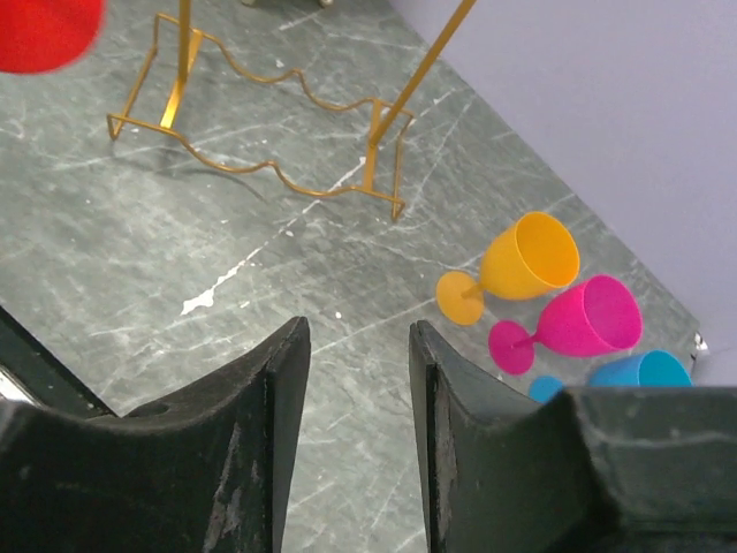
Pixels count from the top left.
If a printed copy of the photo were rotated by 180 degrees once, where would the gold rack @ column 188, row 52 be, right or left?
Right
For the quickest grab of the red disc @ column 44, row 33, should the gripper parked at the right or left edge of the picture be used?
Left
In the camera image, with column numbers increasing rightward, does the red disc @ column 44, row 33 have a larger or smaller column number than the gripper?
Smaller
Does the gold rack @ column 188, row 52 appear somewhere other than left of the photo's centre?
No
